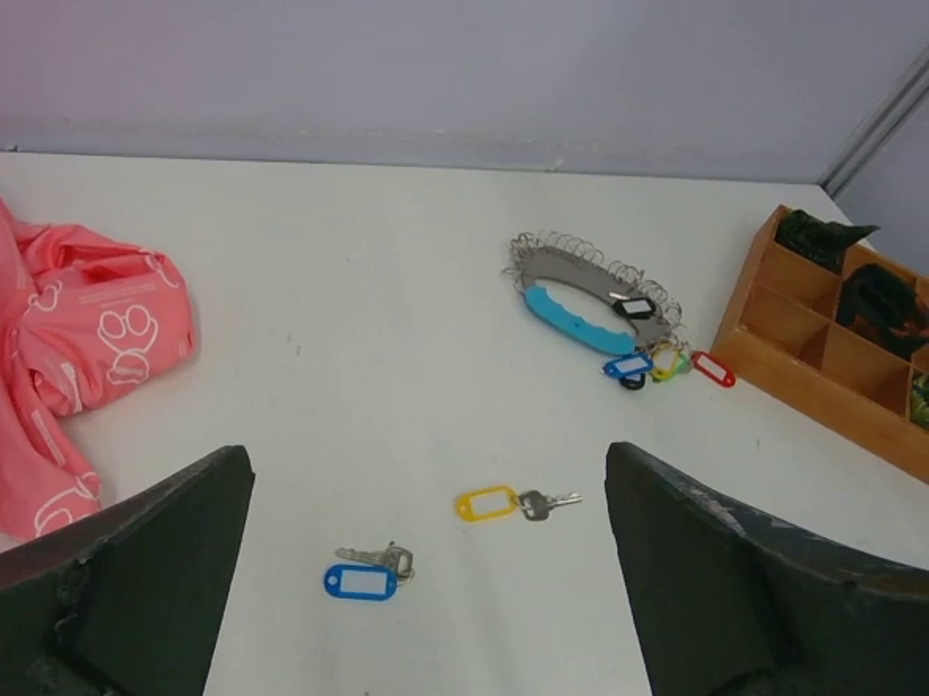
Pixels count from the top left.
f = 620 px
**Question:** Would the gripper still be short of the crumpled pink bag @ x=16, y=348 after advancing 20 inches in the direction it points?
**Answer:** nope

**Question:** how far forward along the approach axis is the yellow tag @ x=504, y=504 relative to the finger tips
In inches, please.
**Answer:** 6 inches

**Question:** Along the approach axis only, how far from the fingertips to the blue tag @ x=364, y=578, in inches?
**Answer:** 3 inches

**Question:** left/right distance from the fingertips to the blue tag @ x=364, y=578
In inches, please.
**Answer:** left by 2 inches

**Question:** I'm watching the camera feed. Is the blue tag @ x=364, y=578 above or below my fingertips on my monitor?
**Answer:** below

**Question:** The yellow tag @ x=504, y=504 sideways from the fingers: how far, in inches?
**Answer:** right by 2 inches

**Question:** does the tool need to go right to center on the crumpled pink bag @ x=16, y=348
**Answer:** nope

